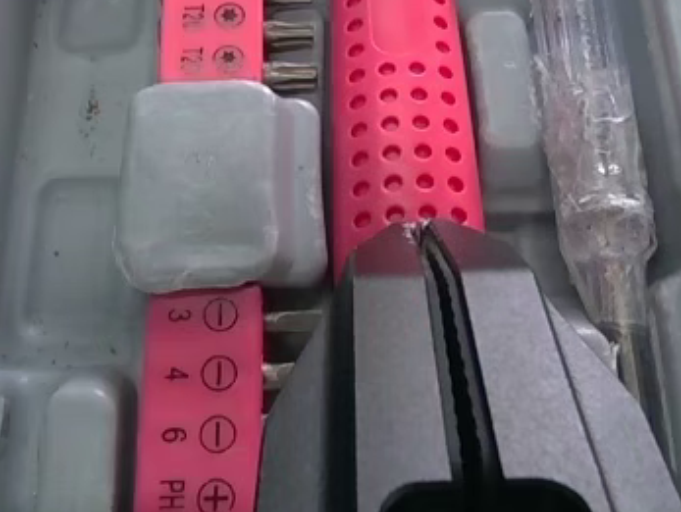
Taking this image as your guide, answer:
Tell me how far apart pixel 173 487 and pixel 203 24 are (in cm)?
6.9

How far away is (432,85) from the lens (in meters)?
0.116

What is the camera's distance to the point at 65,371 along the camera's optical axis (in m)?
0.113

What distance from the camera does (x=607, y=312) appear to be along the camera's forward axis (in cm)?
11.2

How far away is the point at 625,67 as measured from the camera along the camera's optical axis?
0.123 meters

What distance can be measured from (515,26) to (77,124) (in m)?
0.075

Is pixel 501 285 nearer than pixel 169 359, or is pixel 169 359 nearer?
pixel 501 285

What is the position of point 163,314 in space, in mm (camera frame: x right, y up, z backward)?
(-25, -8, -108)

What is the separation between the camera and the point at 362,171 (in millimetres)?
113

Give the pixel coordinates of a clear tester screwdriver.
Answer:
[577,102]

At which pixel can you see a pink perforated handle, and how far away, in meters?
(389, 42), 0.118 meters

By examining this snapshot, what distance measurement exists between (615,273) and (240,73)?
0.210 feet

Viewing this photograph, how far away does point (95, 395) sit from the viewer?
0.107 metres

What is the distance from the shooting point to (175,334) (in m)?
0.107

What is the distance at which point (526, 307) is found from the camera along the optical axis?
0.074m

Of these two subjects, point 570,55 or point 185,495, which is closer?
point 185,495

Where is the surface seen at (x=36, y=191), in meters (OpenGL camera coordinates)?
(-0.048, 0.010, -0.122)

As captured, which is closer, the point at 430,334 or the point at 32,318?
the point at 430,334
